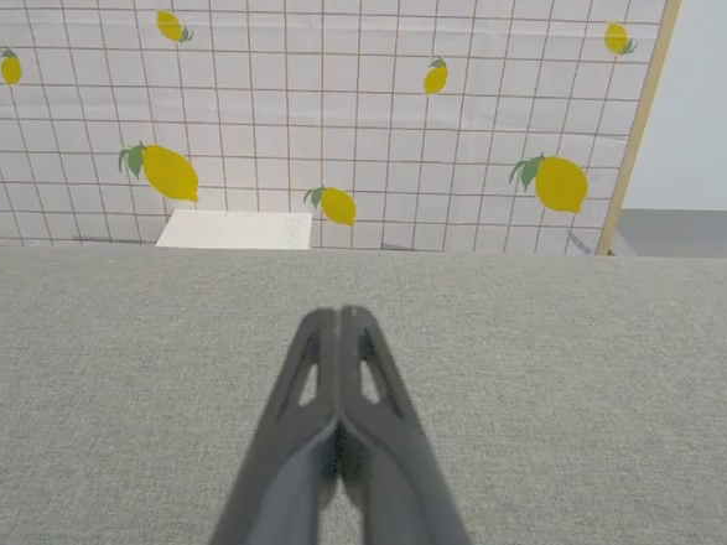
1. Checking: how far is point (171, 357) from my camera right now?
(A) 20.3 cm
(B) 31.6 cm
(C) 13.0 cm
B
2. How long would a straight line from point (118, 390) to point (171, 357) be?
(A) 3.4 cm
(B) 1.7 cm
A
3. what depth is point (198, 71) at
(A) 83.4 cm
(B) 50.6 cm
A
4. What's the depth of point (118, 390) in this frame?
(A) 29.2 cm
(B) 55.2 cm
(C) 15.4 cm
A
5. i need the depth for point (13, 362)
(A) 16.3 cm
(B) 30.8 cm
B
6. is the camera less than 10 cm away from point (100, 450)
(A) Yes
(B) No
B
